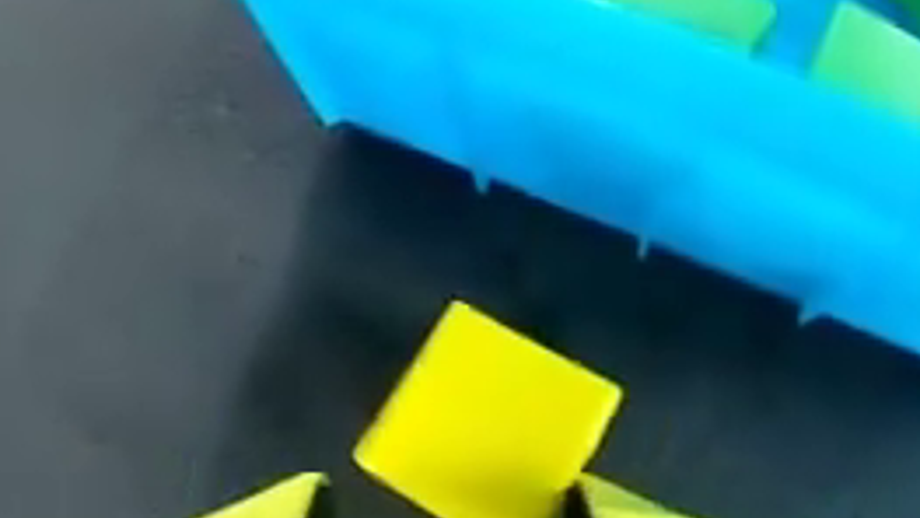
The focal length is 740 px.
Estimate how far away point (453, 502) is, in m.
0.101
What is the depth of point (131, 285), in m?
0.156
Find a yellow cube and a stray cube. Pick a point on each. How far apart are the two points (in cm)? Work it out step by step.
Yellow cube: pixel (494, 421), depth ≈ 10.2 cm
Stray cube: pixel (876, 61), depth ≈ 11.1 cm
Gap in the image plane ≈ 8.8 cm
Depth gap = 11.1 − 10.2 = 0.9 cm
Distance = √(gap in the image plane² + depth gap²) = √(8.8² + 0.9²) = 8.8 cm
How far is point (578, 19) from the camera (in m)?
0.079
